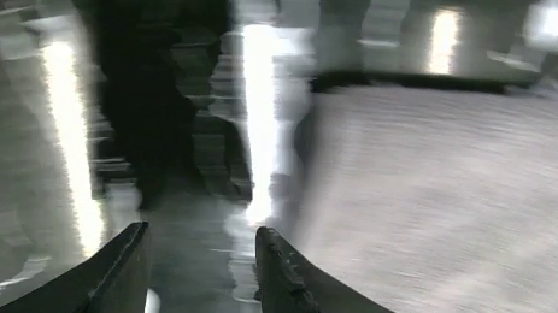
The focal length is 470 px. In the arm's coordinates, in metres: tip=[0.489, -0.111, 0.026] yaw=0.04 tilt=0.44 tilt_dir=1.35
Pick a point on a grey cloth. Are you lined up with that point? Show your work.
Grey cloth: pixel (450, 204)
Going straight down, the gripper lands at: (198, 213)
Error right in the picture ≈ 0.092 m
Error up in the picture ≈ -0.001 m
Picture right, in the arm's axes = (cos(yaw), sin(yaw)) = (cos(0.04), sin(0.04)) = (0.999, 0.040)
Picture up, in the arm's axes = (-sin(yaw), cos(yaw)) = (-0.040, 0.999)
Move = error right × picture right + error up × picture up = 0.092 × (0.999, 0.040) + (-0.001) × (-0.040, 0.999) = (0.092, 0.003) m
Target = tip + move = (0.489, -0.111) + (0.092, 0.003) = (0.581, -0.108) m
Distance to move = √(0.092² + 0.003²) = 0.092 m
Lined up (within 0.02 m)? 0.092 ≥ 0.02, so no
